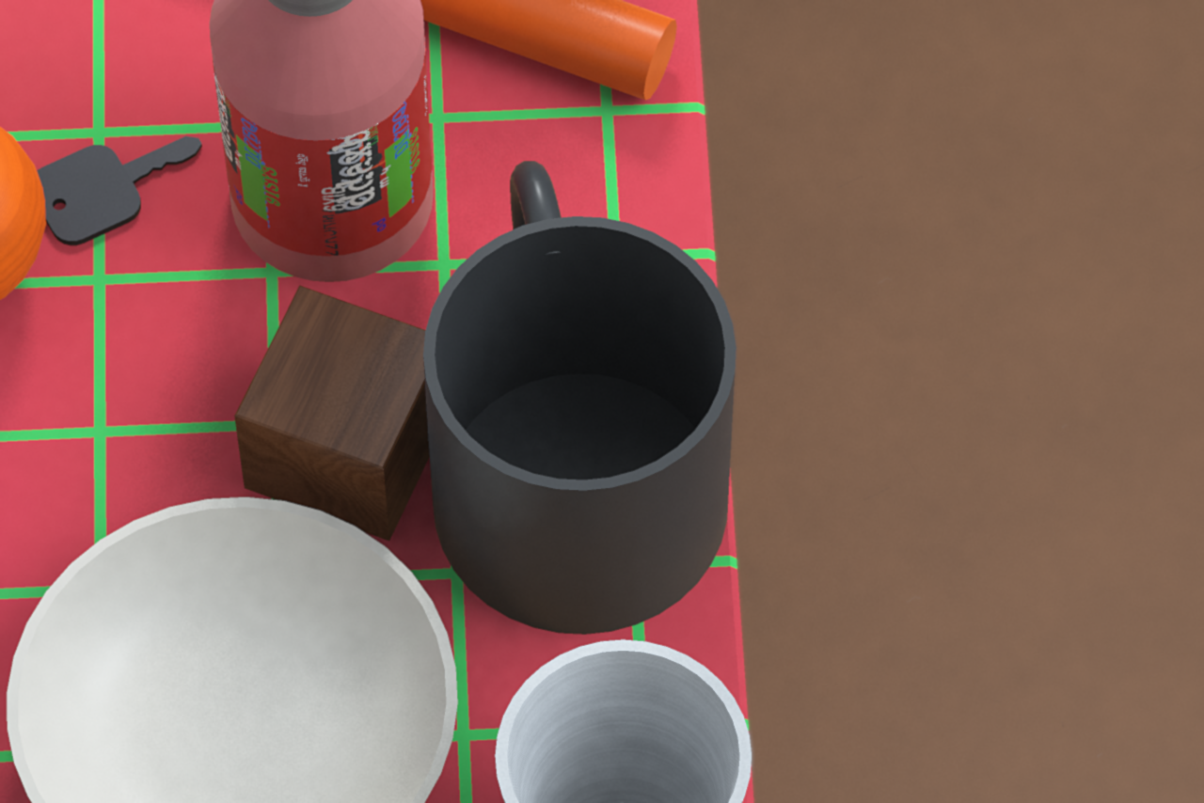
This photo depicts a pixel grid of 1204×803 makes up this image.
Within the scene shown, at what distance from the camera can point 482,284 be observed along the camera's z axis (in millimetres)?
1334

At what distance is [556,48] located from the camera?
4.708 feet

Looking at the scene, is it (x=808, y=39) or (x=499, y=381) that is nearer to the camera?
(x=499, y=381)

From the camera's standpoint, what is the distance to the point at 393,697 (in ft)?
4.420

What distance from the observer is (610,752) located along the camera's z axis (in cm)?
131.7

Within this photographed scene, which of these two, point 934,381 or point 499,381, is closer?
point 499,381

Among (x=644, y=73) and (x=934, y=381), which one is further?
(x=934, y=381)

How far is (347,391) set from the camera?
135.2 centimetres

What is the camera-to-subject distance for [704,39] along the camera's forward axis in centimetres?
257.0

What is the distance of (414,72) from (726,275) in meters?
1.156

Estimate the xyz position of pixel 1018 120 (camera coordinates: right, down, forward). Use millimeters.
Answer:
(214, -144, 2547)

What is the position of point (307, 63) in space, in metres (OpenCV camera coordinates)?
(-0.079, -0.091, 1.332)

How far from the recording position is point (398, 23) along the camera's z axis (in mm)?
1342

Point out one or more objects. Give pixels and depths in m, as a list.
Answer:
- mug (578, 400): 1.397 m
- block (338, 414): 1.349 m

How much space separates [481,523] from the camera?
132.8 centimetres

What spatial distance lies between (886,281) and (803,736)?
0.839 feet

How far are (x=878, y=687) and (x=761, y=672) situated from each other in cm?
5.7

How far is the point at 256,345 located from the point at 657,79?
0.143 meters
